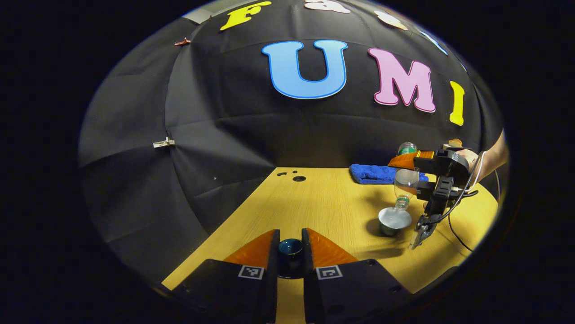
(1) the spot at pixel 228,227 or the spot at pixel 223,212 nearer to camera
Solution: The spot at pixel 228,227 sits closer.
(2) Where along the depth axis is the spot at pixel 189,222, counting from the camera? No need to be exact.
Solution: The spot at pixel 189,222 sits about 486 mm away.
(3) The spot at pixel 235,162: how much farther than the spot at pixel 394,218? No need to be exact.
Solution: 443 mm more distance.
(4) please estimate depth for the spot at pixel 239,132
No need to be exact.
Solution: That's 621 mm.
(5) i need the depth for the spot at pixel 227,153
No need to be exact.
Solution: Estimated at 640 mm.
